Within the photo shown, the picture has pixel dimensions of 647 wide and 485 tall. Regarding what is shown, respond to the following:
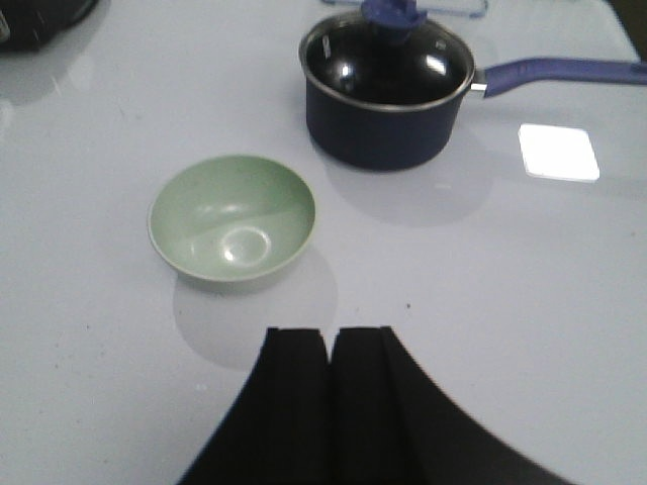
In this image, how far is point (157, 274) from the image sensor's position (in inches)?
16.81

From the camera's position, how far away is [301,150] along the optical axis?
529 mm

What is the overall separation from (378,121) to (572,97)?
0.30 meters

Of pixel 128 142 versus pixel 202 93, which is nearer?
pixel 128 142

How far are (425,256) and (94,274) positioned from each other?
28.7 centimetres

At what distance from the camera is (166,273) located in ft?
1.41

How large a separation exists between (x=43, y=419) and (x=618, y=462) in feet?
1.32

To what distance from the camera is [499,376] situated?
385 mm

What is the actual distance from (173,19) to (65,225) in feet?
1.16

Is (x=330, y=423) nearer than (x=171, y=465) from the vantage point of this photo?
Yes

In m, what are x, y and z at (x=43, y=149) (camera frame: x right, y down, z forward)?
(-0.281, -0.083, 0.511)

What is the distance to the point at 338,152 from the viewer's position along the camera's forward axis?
1.659ft

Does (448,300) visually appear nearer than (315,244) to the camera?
Yes

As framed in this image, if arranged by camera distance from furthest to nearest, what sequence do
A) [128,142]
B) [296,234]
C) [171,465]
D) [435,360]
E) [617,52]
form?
[617,52]
[128,142]
[296,234]
[435,360]
[171,465]

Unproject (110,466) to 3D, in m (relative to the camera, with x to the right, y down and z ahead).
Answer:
(-0.140, 0.157, 0.336)

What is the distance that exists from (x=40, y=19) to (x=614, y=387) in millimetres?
699

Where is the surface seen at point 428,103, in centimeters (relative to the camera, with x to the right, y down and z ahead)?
(9.7, -11.4, 44.7)

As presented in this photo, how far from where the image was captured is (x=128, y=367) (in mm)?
376

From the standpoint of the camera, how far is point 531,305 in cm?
42.4

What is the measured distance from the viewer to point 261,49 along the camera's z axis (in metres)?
0.64

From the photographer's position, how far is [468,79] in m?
0.47

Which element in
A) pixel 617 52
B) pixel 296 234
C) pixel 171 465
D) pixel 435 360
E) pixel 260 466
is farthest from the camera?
pixel 617 52

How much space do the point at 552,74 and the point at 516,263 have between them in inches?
7.20
